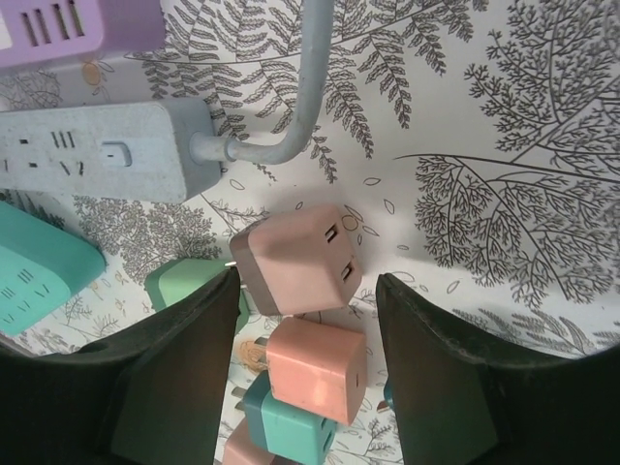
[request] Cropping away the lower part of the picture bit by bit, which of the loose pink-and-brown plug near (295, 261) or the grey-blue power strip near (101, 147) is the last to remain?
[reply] The grey-blue power strip
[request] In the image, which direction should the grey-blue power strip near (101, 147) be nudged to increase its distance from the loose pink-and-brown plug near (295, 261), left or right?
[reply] Left
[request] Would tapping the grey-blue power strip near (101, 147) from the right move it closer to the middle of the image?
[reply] No
